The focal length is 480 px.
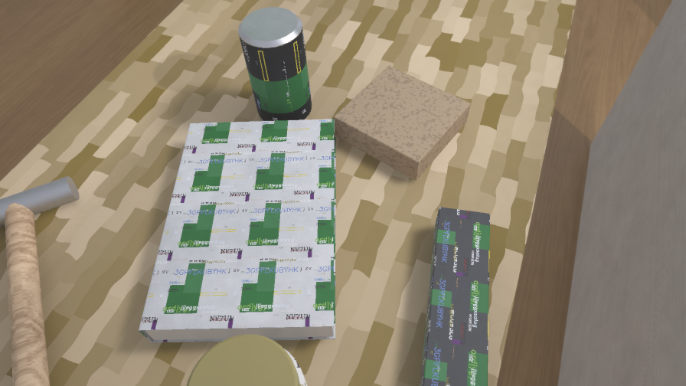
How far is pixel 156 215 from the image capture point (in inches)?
19.90

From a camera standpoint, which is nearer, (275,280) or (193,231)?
(275,280)

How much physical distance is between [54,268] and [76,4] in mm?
2087

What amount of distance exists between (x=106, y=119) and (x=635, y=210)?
3.128ft

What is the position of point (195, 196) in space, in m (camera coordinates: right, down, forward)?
(-0.147, 0.003, 0.480)

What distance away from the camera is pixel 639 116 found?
1117mm

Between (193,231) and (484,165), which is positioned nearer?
(193,231)

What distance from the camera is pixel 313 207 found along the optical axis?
0.467m

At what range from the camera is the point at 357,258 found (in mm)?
467

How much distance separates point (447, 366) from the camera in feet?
1.215

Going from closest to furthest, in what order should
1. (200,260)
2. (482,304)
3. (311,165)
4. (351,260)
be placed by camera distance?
(482,304) < (200,260) < (351,260) < (311,165)

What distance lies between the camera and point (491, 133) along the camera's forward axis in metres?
0.557

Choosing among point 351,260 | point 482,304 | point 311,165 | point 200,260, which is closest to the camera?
point 482,304

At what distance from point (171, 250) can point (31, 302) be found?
12.8 centimetres

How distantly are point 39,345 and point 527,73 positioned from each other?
1.985ft

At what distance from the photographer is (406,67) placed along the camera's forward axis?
2.067 feet

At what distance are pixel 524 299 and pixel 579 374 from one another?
0.272 m

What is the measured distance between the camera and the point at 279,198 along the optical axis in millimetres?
475

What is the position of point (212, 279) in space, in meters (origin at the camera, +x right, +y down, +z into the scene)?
(-0.115, 0.077, 0.425)

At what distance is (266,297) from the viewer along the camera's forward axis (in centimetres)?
41.3

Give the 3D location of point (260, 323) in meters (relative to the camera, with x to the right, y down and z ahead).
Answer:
(-0.068, 0.108, 0.400)

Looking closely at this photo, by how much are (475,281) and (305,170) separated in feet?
0.655
